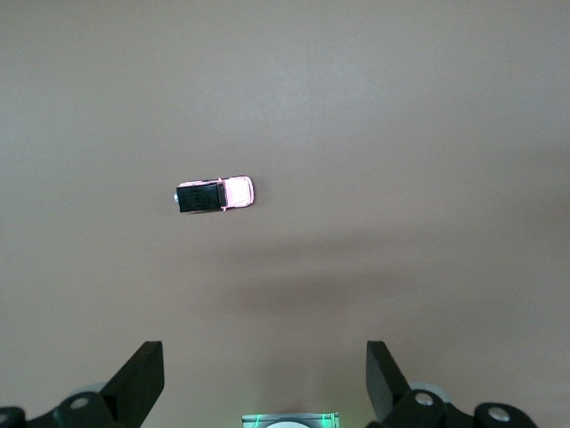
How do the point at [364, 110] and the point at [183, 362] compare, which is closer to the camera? The point at [364, 110]
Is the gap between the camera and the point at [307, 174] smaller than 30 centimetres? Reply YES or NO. NO
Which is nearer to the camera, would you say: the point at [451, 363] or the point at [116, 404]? The point at [116, 404]
